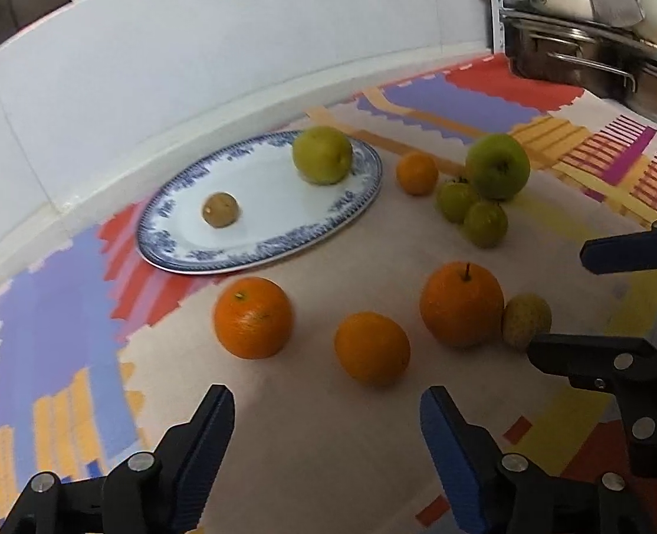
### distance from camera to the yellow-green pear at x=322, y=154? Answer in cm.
27.6 centimeters

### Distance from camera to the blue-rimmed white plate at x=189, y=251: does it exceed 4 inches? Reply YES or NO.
YES

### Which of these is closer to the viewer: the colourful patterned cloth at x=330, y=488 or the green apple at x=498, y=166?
The colourful patterned cloth

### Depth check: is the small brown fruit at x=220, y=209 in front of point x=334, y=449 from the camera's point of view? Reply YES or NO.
NO

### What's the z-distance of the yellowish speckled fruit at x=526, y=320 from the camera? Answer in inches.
5.8 inches

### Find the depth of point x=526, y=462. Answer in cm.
6.6 centimeters

